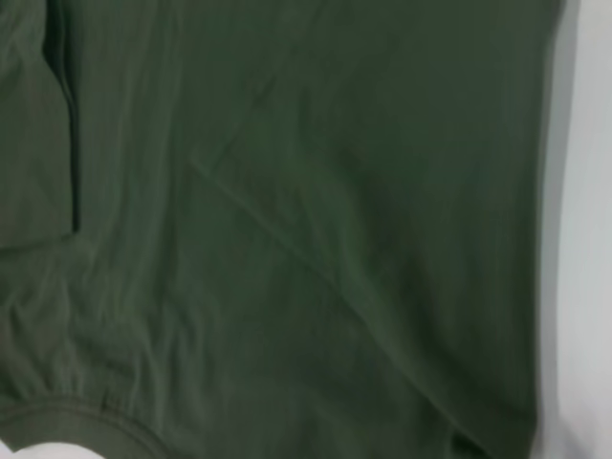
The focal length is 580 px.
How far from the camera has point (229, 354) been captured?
0.29 metres

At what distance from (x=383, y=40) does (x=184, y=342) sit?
0.594 ft

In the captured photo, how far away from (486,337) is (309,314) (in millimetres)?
80

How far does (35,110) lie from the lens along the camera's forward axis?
412 millimetres

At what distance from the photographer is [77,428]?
1.122 ft

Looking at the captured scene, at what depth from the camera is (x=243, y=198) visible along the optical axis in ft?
0.97

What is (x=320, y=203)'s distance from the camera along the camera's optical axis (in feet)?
0.89

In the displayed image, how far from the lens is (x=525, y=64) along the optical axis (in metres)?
0.23

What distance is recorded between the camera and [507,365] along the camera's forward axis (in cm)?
22.6

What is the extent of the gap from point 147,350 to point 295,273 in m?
0.10

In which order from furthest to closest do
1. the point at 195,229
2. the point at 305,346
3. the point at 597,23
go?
the point at 195,229 > the point at 305,346 > the point at 597,23

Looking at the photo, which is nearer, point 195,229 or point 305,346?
point 305,346

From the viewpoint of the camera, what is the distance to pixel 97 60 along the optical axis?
0.39 m

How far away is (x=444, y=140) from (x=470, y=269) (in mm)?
55

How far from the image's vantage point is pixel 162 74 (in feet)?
1.13

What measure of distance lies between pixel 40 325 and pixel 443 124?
0.923ft

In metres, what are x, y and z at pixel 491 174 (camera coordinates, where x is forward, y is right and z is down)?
(0.234, 0.072, -0.023)

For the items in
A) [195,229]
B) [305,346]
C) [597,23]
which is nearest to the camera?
[597,23]

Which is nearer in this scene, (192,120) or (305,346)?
(305,346)

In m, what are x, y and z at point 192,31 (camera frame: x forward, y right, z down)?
(0.336, -0.068, -0.115)

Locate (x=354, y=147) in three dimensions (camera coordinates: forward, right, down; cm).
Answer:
(26.6, 2.0, -3.8)

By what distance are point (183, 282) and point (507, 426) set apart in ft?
0.57
